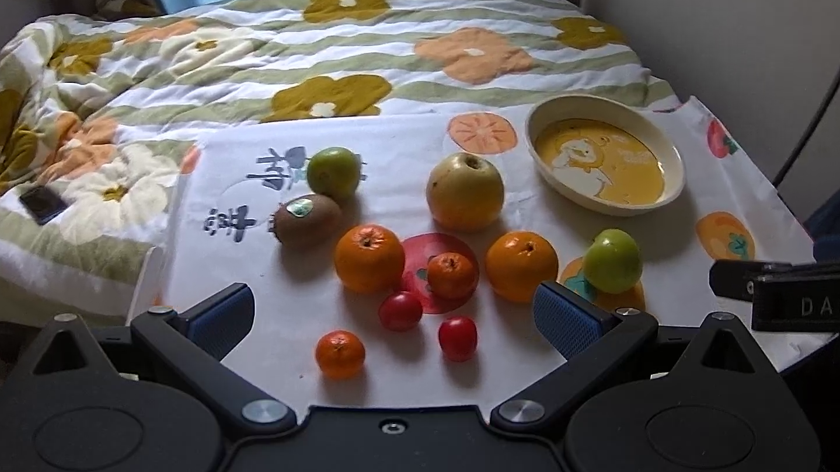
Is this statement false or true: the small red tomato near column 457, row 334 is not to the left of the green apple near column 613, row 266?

False.

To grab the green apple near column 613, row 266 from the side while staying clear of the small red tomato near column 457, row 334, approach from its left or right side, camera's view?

Right.

